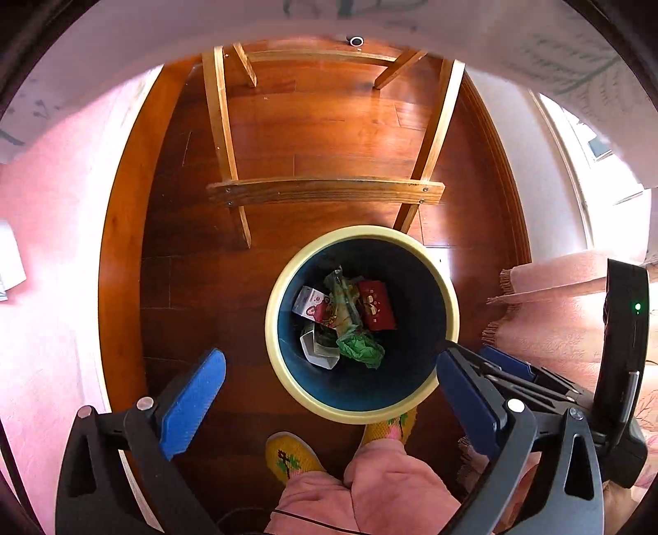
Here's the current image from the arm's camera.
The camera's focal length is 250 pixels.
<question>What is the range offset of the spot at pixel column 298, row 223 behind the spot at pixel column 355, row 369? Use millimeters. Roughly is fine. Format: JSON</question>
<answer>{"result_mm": 112}</answer>
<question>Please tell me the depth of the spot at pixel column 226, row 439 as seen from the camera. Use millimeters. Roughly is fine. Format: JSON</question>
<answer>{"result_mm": 445}</answer>
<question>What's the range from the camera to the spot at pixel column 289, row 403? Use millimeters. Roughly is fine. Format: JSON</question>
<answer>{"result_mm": 479}</answer>
